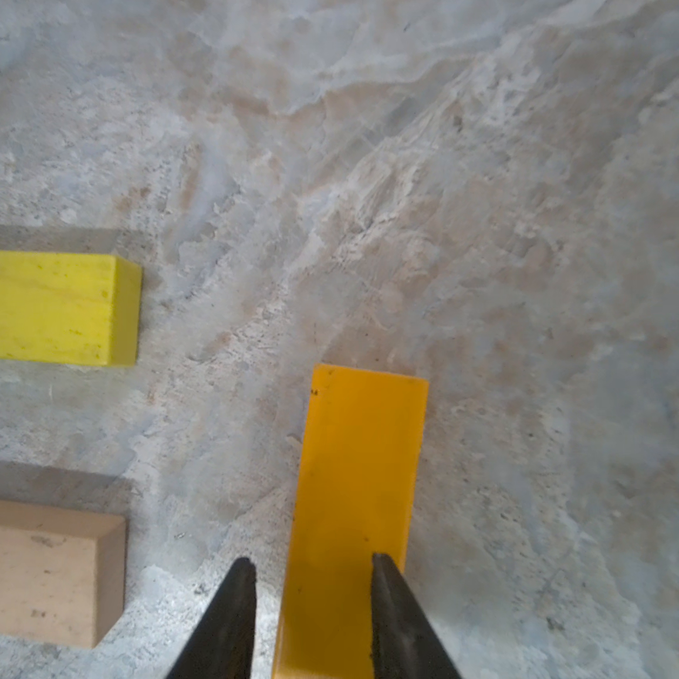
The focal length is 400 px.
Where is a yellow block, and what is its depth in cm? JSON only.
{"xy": [365, 406], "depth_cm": 9.9}
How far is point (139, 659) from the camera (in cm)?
12.3
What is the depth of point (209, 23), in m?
0.125
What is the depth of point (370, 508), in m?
0.098
